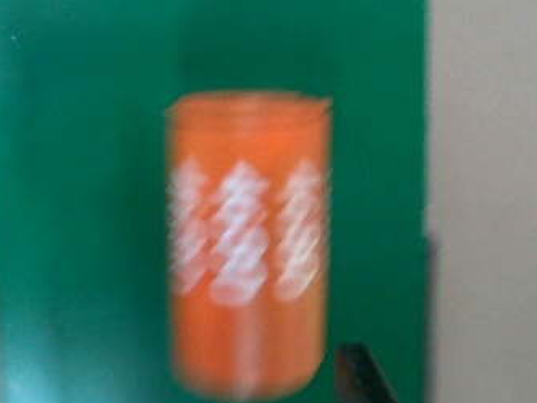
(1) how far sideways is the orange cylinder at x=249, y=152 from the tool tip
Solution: 24 millimetres to the right.
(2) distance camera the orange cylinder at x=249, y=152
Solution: Around 159 millimetres.
